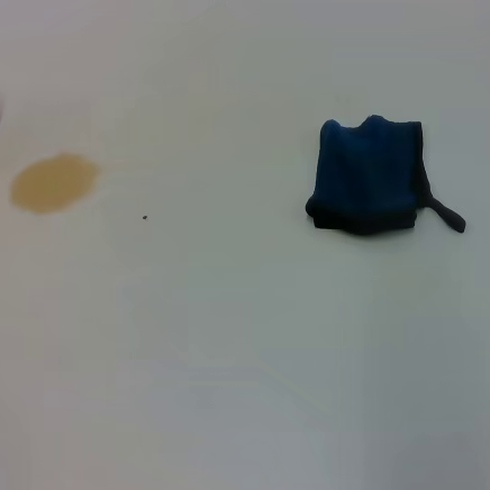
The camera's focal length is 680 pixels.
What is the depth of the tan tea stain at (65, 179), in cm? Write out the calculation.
True size ≈ 7.9 cm
Endpoints: (10, 199), (98, 168)
Apparent size = √((98 - 10)² + (199 - 168)²) = 93 px
Distance = focal length · true size / apparent size = 680 · 7.9 / 93 = 57.8 cm
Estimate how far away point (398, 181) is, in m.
0.59
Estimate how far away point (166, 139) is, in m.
0.64
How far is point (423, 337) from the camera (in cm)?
52.4
